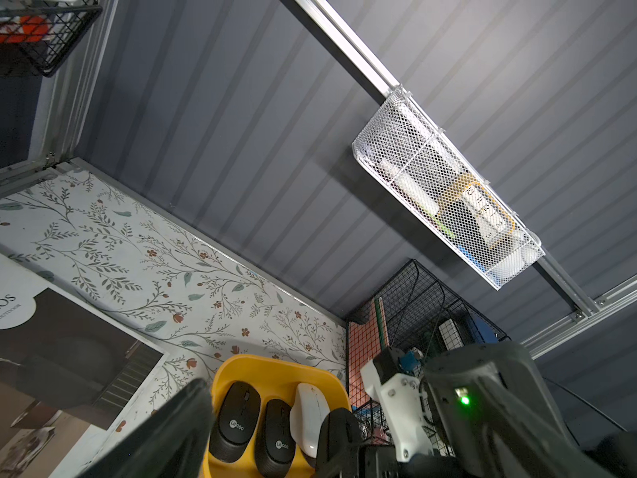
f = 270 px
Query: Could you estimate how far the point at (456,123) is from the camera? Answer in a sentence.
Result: In this image, the depth of the point at (456,123) is roughly 47.8 cm.
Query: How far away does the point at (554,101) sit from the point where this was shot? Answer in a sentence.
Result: The distance between the camera and the point at (554,101) comes out to 44.7 cm.
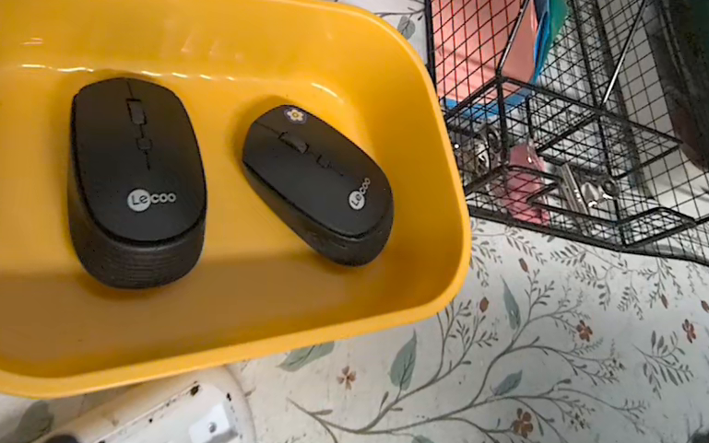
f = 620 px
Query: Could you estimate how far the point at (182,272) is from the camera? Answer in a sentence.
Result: In this image, the depth of the point at (182,272) is roughly 30.0 cm.
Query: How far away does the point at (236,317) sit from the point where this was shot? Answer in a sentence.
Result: The distance between the camera and the point at (236,317) comes out to 31.9 cm.
